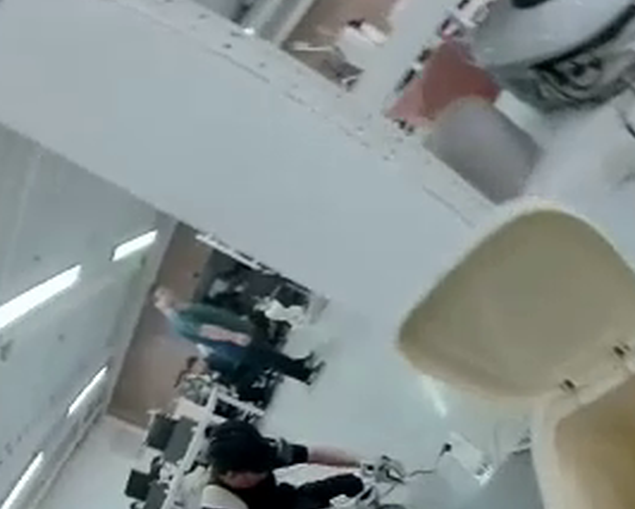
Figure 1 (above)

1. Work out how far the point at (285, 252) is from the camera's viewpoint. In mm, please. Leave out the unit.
540
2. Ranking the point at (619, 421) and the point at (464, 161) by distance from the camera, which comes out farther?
point at (464, 161)
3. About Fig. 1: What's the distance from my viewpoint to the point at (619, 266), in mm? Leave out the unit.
231
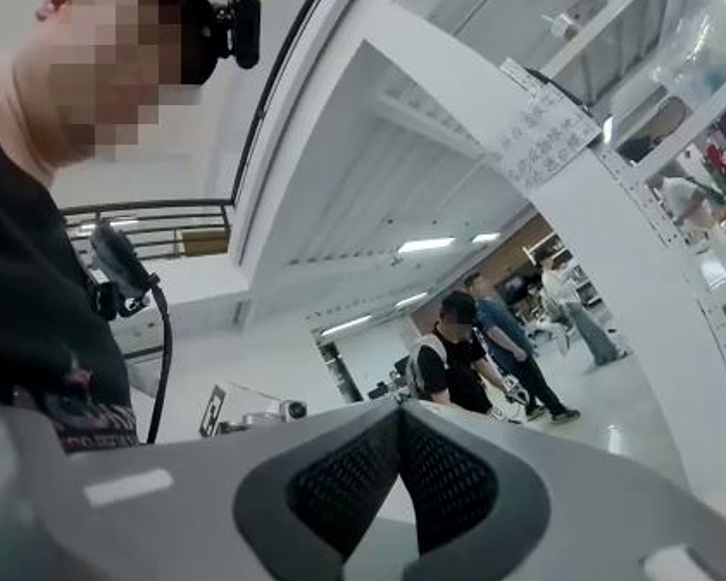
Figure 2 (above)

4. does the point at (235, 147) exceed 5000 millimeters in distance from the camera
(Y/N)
N
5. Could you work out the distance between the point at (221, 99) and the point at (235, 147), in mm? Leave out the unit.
625
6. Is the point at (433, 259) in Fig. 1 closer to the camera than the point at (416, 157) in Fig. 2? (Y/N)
Y
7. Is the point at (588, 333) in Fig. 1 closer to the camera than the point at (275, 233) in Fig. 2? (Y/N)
Y
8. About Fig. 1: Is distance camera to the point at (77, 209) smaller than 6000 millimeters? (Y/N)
Y
